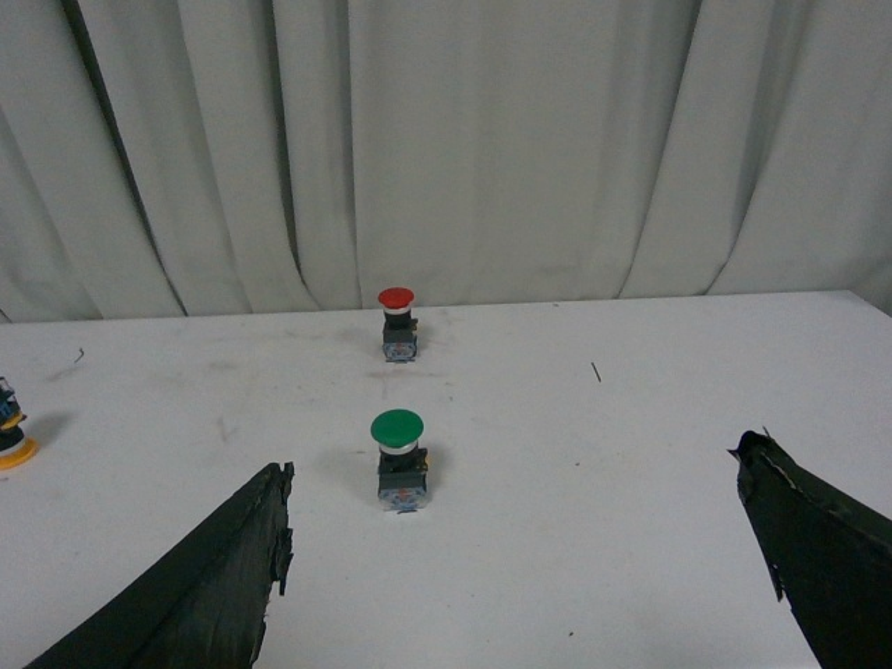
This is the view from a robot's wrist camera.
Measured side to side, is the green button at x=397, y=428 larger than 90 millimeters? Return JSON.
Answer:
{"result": false}
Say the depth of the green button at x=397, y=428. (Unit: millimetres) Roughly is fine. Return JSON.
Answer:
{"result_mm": 401}
